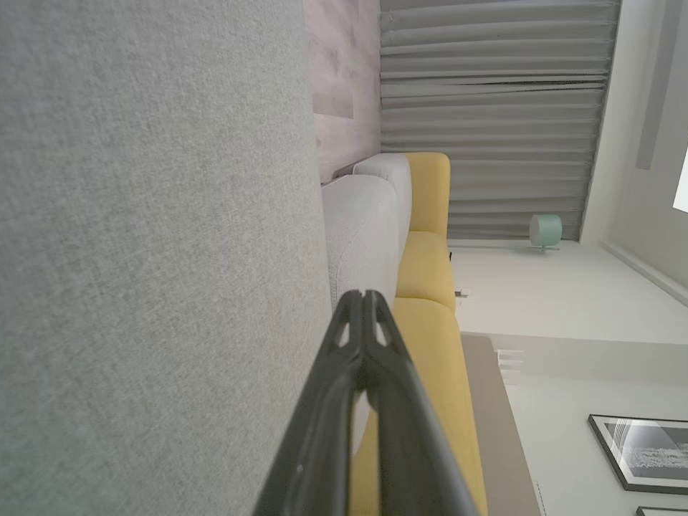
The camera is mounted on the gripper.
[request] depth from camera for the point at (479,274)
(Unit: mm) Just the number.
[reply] 2743
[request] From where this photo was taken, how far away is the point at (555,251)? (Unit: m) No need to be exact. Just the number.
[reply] 3.15
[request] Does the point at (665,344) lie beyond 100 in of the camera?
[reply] No
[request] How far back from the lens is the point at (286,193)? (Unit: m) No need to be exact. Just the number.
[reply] 0.28
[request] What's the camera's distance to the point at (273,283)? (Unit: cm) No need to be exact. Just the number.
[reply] 26
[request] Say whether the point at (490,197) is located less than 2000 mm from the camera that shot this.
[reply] No
